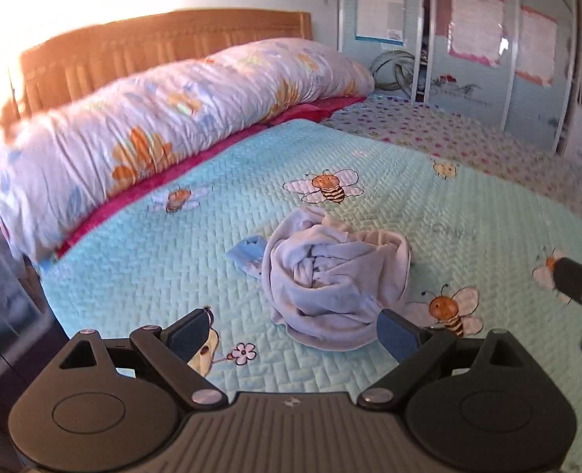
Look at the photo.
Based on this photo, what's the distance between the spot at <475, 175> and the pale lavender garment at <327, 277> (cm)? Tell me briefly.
Estimated: 71.0 cm.
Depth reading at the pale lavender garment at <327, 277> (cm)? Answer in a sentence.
It's about 31.7 cm away.
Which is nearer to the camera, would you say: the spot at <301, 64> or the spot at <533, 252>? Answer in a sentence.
I'd say the spot at <533, 252>.
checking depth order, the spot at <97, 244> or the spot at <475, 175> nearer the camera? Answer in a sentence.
The closer one is the spot at <97, 244>.
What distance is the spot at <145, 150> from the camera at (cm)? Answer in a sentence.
I'd estimate 54.8 cm.
